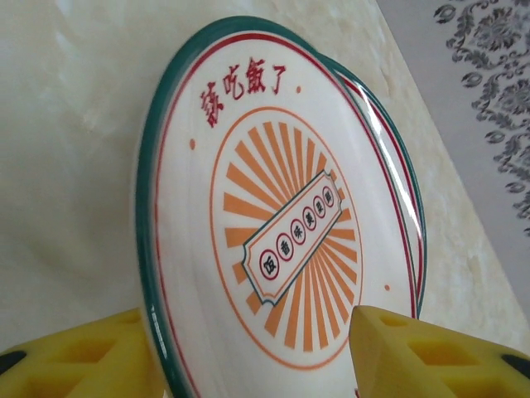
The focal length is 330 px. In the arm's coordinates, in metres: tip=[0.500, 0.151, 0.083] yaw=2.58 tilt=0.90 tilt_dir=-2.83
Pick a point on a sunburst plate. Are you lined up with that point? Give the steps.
Sunburst plate: pixel (281, 240)
Spot straight below the gripper: (168, 300)
Error right in the picture ≈ 0.041 m
Error up in the picture ≈ 0.028 m
Picture right, in the arm's axes = (cos(yaw), sin(yaw)) = (cos(2.58), sin(2.58)) = (-0.846, 0.533)
Picture up, in the arm's axes = (-sin(yaw), cos(yaw)) = (-0.533, -0.846)
Move = error right · picture right + error up · picture up = 0.041 · (-0.846, 0.533) + 0.028 · (-0.533, -0.846) = (-0.050, -0.002) m
Target = tip + move = (0.500, 0.151) + (-0.050, -0.002) = (0.450, 0.149) m
Length of the move = √((-0.050)² + (-0.002)²) = 0.050 m
Lined up (within 0.02 m)? 0.050 ≥ 0.02, so no
